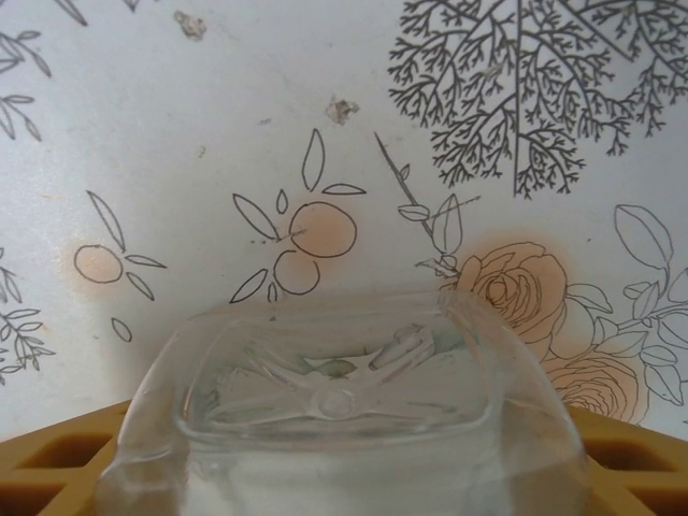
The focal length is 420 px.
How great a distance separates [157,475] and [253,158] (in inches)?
2.03

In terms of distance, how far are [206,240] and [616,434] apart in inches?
3.09

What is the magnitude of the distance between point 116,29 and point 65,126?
0.02m

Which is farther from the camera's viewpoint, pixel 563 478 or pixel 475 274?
pixel 475 274

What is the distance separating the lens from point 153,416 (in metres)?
0.07

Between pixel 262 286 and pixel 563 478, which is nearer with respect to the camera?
pixel 563 478

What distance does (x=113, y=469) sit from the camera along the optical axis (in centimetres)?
6.1

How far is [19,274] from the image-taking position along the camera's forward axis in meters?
0.08

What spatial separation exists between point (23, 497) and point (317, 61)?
7.7 centimetres

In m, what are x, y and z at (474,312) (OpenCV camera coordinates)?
(0.026, 0.011, 0.084)

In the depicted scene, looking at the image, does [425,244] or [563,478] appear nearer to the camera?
[563,478]

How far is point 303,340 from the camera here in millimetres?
81

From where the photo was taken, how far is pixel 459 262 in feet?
0.28

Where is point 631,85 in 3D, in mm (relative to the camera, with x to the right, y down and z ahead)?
(50, -30, 73)

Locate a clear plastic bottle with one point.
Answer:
(344, 399)

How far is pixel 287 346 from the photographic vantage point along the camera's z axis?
3.14 inches

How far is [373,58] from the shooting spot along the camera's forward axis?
0.07m

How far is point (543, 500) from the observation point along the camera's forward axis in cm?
6.1
